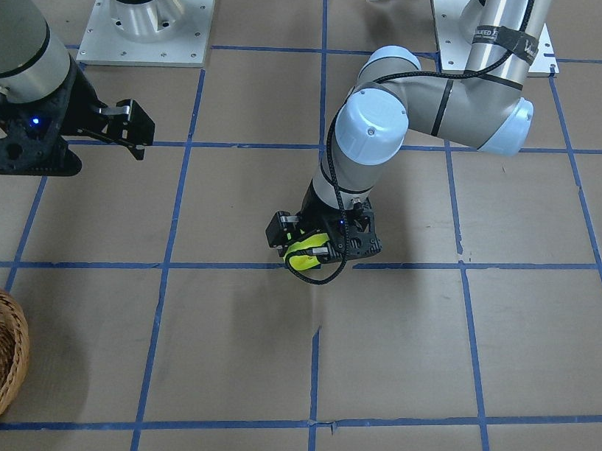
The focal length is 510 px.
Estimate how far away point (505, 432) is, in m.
0.74
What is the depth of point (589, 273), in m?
0.87
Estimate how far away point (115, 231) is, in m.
0.87
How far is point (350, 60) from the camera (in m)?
1.09
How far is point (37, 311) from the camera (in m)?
0.80
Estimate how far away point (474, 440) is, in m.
0.73
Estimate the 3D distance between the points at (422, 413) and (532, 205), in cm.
41.5
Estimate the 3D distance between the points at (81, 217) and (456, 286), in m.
0.64
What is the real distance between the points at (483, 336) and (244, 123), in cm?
58.2
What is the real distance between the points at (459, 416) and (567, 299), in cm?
26.3
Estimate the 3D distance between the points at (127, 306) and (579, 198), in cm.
79.7
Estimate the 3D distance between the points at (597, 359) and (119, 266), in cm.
77.5
